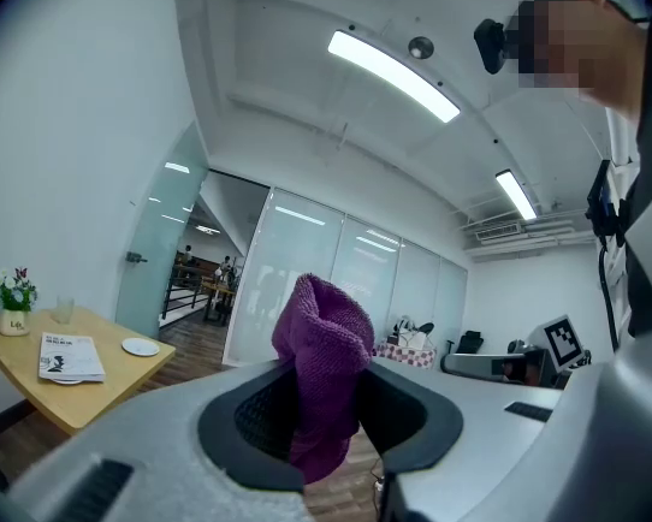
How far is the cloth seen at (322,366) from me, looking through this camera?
7.6 cm
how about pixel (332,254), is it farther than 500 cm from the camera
No
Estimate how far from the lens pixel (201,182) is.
199.2 cm
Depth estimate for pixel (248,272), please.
214.2 cm
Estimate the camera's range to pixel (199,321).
305.1 cm
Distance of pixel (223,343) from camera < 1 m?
No
